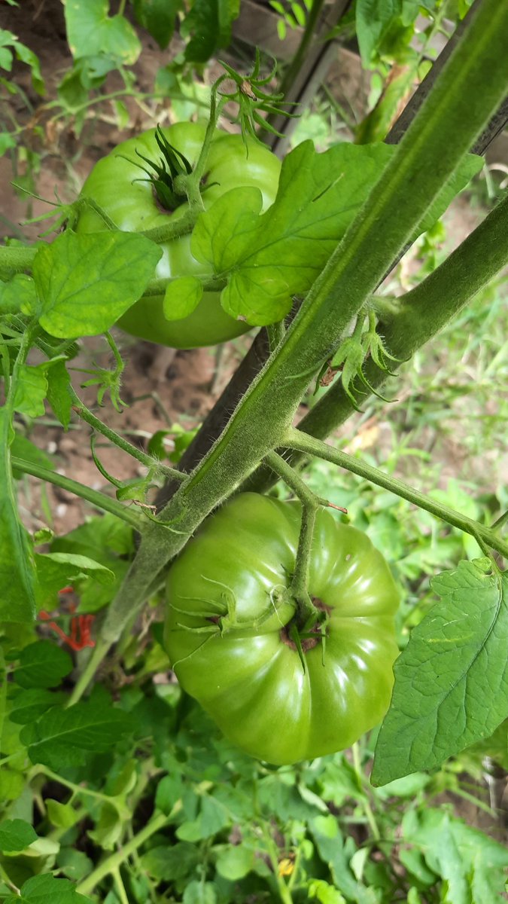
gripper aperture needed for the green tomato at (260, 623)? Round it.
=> ~4 in
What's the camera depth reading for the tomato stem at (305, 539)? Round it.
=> ~12 in
